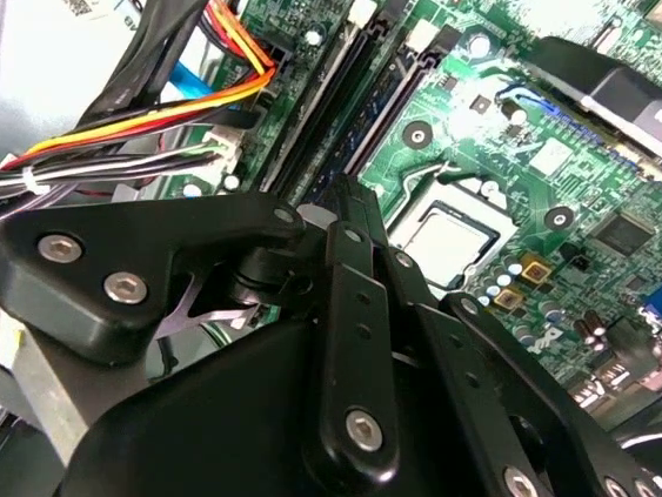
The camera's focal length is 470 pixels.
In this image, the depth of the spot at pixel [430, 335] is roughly 9.7 centimetres.
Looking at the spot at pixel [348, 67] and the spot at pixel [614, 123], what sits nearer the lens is the spot at pixel [614, 123].
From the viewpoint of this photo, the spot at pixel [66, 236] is 7.6 centimetres away.
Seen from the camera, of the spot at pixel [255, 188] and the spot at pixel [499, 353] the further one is the spot at pixel [255, 188].
